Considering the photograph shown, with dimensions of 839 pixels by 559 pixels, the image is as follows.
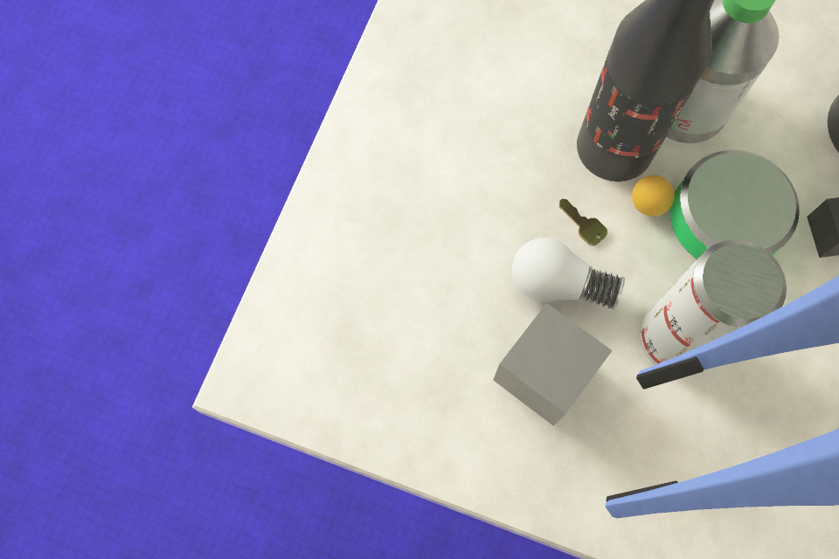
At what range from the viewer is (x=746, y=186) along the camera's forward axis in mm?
606

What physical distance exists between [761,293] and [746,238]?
127mm

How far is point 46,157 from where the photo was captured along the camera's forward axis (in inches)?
62.96

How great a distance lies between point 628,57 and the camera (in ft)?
1.686

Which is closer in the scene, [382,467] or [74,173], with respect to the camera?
[382,467]

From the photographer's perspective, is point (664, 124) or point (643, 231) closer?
point (664, 124)

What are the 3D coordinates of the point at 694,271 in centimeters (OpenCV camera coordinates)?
(15.8, -0.5, 48.6)

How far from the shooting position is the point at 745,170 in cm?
61.0

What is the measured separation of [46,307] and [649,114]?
126.8 centimetres

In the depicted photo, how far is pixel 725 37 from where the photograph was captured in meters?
0.550

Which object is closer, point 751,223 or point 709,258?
point 709,258

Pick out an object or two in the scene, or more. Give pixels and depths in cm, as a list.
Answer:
- ball (653, 196): 61.1 cm
- bulb (562, 275): 57.9 cm

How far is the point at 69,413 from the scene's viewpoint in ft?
4.748

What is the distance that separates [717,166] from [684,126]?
4.4 centimetres

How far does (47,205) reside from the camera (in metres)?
1.568

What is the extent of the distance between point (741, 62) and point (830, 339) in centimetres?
28.4

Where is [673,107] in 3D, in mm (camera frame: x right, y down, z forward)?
(164, -111, 545)

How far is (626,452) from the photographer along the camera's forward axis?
582 mm
